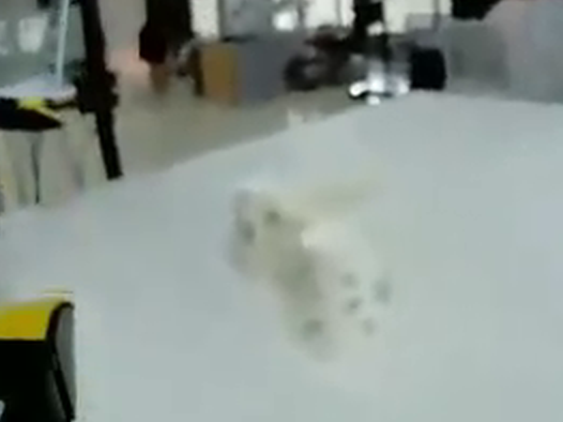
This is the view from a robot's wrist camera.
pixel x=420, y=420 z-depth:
23.6 centimetres
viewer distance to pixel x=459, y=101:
99.1 centimetres
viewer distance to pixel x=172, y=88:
546.1 centimetres
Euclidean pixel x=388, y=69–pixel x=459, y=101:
437.4 centimetres
